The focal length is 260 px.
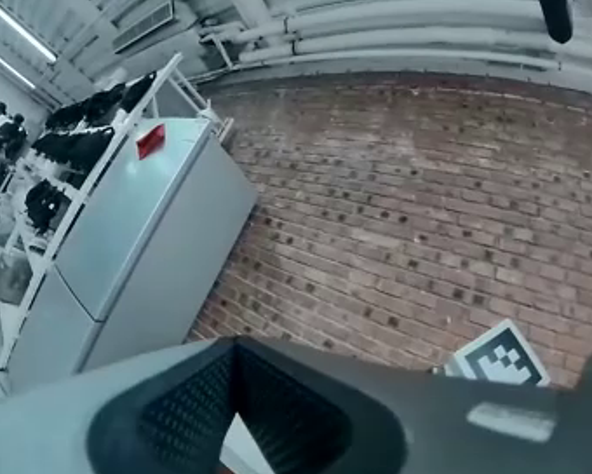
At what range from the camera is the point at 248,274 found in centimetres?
128.4

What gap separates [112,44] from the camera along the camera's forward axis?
1994 mm

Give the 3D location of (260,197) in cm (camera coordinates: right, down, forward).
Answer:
(-19.4, -21.9, 144.7)

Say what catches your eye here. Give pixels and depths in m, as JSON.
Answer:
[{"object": "brick wall", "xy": [429, 225], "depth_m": 1.099}]

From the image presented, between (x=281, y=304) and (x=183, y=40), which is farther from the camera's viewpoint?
(x=183, y=40)

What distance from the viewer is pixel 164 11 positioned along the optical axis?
150.2 centimetres

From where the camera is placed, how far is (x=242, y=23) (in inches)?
62.80

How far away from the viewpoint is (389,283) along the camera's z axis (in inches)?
42.18

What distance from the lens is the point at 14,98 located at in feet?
8.83

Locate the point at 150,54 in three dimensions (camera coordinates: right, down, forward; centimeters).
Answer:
(-135.6, -181.9, 195.2)

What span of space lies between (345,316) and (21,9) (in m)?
5.30

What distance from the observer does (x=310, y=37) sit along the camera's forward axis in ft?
4.84

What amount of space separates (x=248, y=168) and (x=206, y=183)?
0.61 m

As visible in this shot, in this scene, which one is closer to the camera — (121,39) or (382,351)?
(382,351)

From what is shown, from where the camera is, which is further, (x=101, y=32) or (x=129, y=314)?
(x=101, y=32)

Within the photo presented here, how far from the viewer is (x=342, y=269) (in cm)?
115.4

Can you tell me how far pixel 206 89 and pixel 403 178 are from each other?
6.525 feet

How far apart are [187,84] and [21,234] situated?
1469mm
